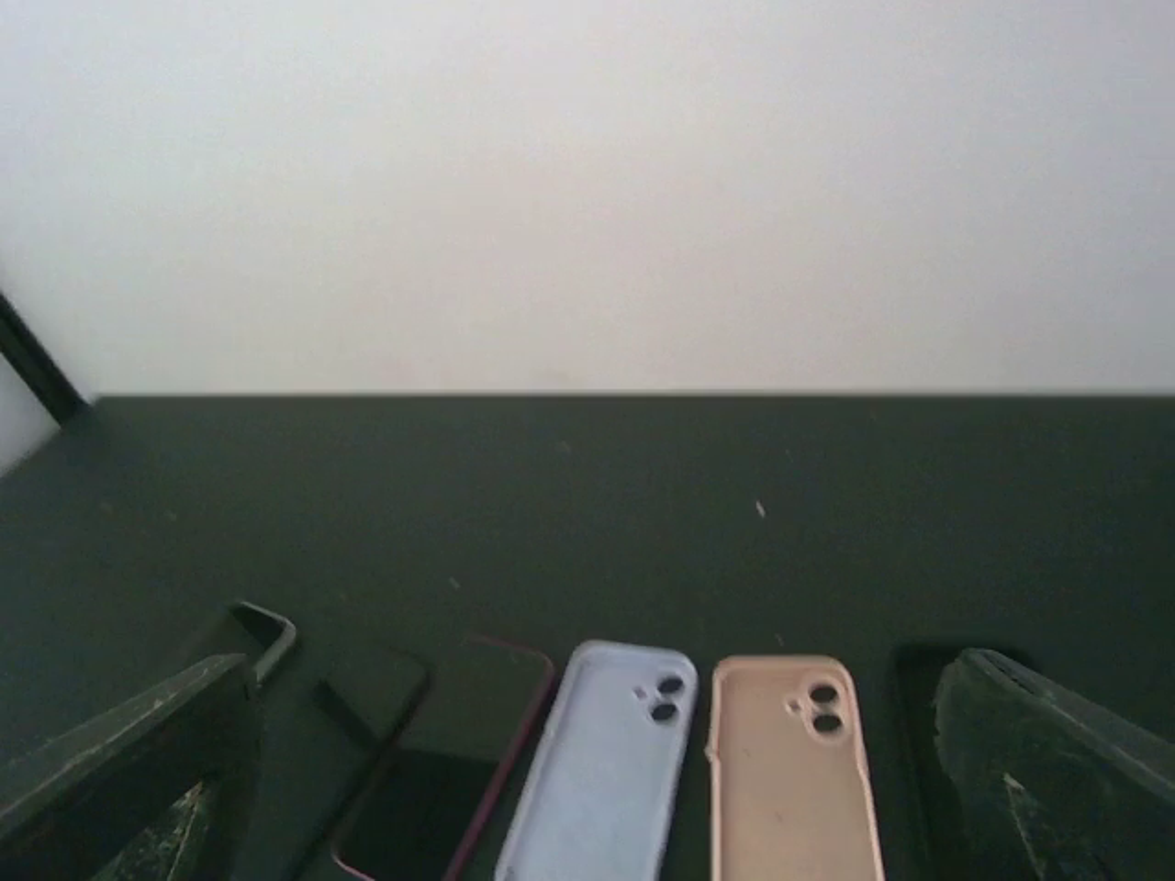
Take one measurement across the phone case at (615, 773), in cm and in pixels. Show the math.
Actual size ~ 7.9 cm
Edge pixels: (537, 753), (674, 788)
Size in pixels = sqrt((674 - 537)**2 + (788 - 753)**2) = 141 px
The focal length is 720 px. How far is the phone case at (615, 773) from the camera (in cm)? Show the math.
Distance = focal length * actual size / size in pixels = 720 * 7.9 / 141 = 40.3 cm
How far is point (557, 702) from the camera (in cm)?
42.8
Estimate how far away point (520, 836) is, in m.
0.372
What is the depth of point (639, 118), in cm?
50.3
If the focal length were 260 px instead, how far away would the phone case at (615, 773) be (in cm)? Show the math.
Distance = focal length * actual size / size in pixels = 260 * 7.9 / 141 = 14.6 cm
